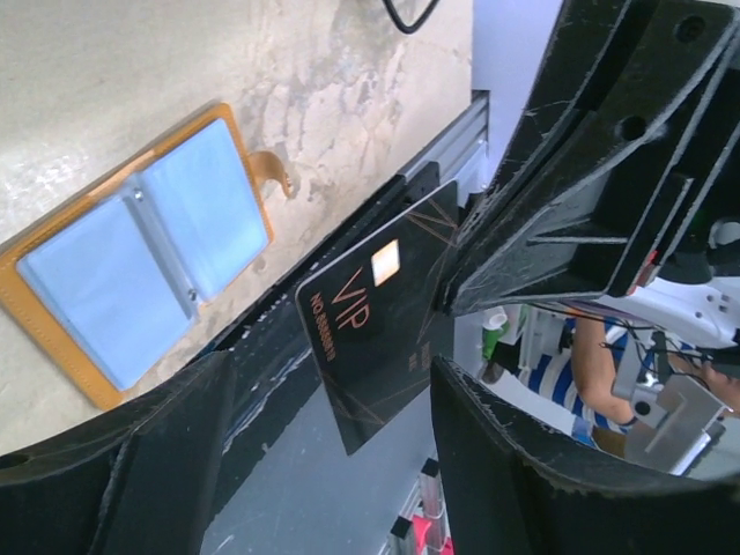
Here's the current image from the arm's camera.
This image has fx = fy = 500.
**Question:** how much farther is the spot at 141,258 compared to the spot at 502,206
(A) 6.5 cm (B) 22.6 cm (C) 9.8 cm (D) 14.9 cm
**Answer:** (C)

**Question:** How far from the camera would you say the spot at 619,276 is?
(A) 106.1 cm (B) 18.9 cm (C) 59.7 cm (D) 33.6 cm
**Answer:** (B)

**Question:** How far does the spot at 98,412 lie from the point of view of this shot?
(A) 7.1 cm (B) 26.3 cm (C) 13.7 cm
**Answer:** (B)

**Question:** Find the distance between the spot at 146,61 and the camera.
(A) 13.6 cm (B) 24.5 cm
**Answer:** (B)

